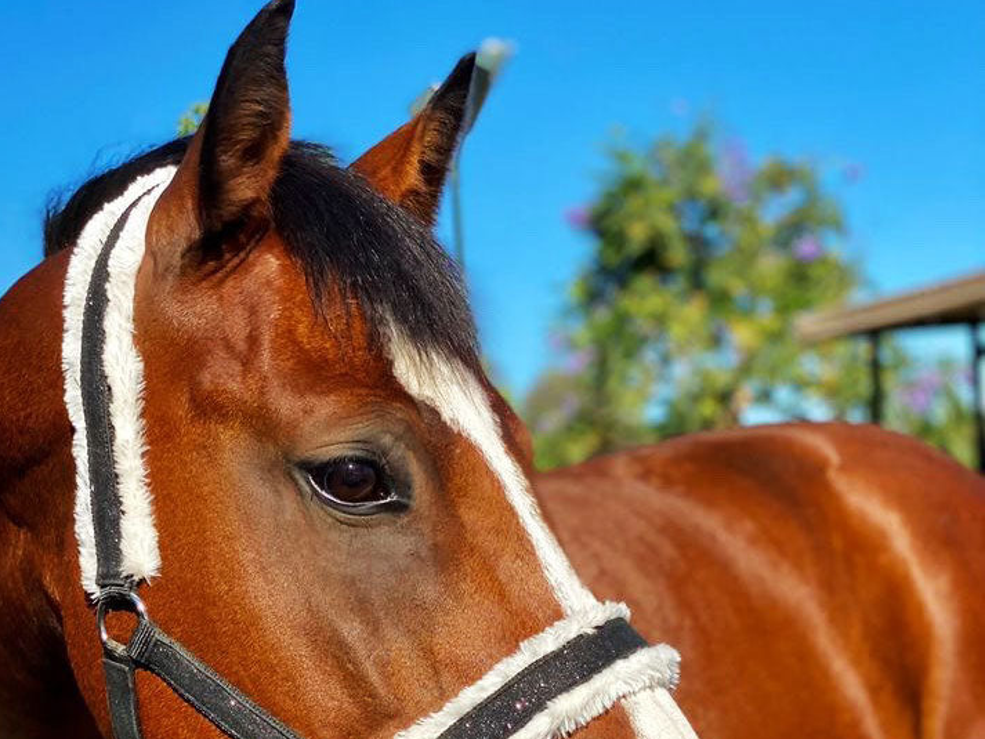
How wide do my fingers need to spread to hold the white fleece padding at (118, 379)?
The span of the white fleece padding at (118, 379) from edge to edge is 4.9 cm.
